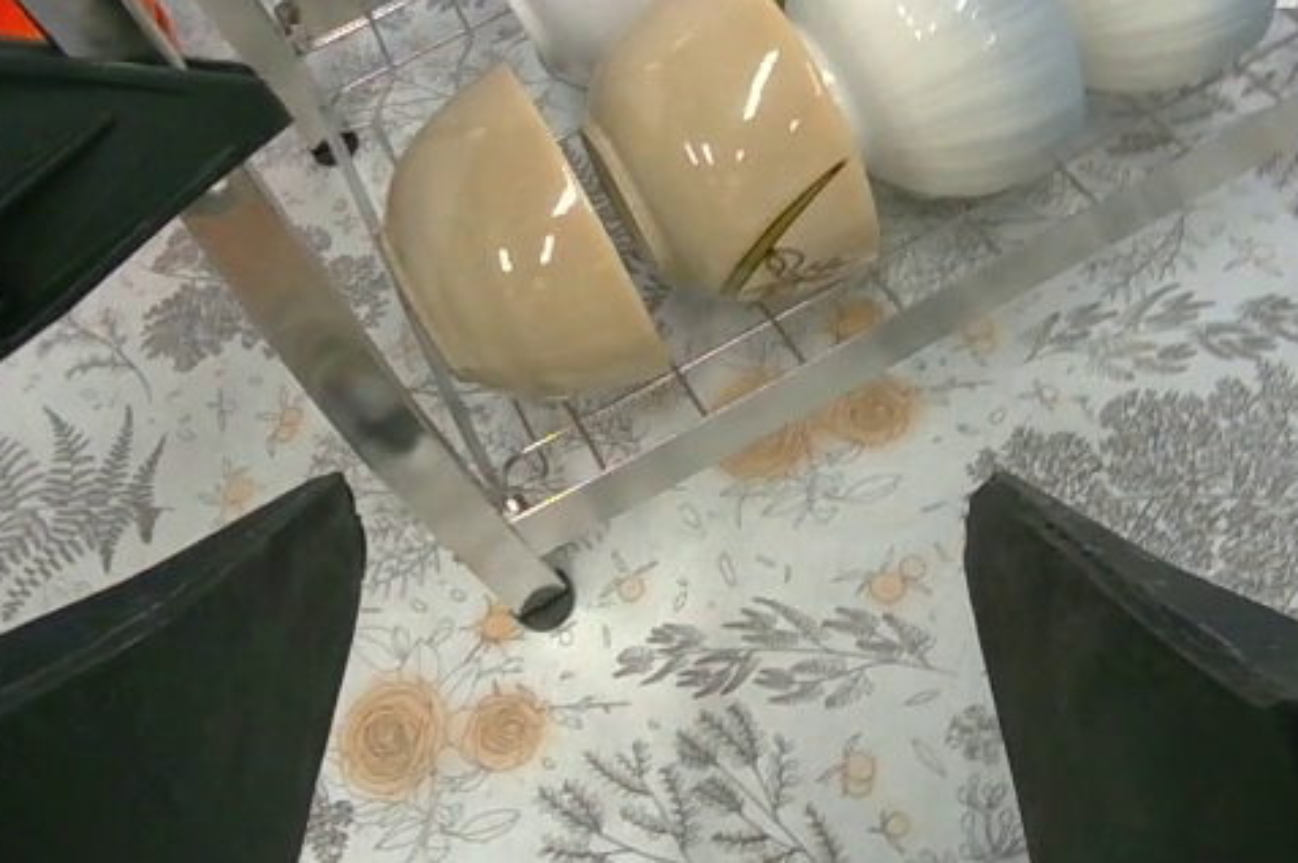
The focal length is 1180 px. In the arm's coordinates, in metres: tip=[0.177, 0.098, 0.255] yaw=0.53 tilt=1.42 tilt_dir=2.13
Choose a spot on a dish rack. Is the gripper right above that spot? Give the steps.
Dish rack: at (490, 440)
Spot straight below the gripper: (838, 830)
Error right in the image ≈ -0.123 m
Error up in the image ≈ 0.145 m
Image right, in the arm's axes = (cos(yaw), sin(yaw)) = (cos(0.53), sin(0.53)) = (0.863, 0.506)
Image up, in the arm's axes = (-sin(yaw), cos(yaw)) = (-0.506, 0.863)
Move = error right × image right + error up × image up = -0.123 × (0.863, 0.506) + 0.145 × (-0.506, 0.863) = (-0.180, 0.063) m
New position = tip + move = (0.177, 0.098) + (-0.180, 0.063) = (-0.003, 0.161) m
Length of the move = √((-0.180)² + 0.063²) = 0.191 m
Lined up (within 0.02 m)? 0.191 ≥ 0.02, so no
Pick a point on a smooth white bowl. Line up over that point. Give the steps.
Smooth white bowl: at (930, 17)
Spot straight below the gripper: (838, 830)
Error right in the image ≈ 0.054 m
Error up in the image ≈ 0.205 m
Image right, in the arm's axes = (cos(yaw), sin(yaw)) = (cos(0.53), sin(0.53)) = (0.863, 0.506)
Image up, in the arm's axes = (-sin(yaw), cos(yaw)) = (-0.506, 0.863)
Move = error right × image right + error up × image up = 0.054 × (0.863, 0.506) + 0.205 × (-0.506, 0.863) = (-0.057, 0.204) m
New position = tip + move = (0.177, 0.098) + (-0.057, 0.204) = (0.120, 0.302) m
Length of the move = √((-0.057)² + 0.204²) = 0.212 m
Lined up already (within 0.02 m)? 0.212 ≥ 0.02, so no
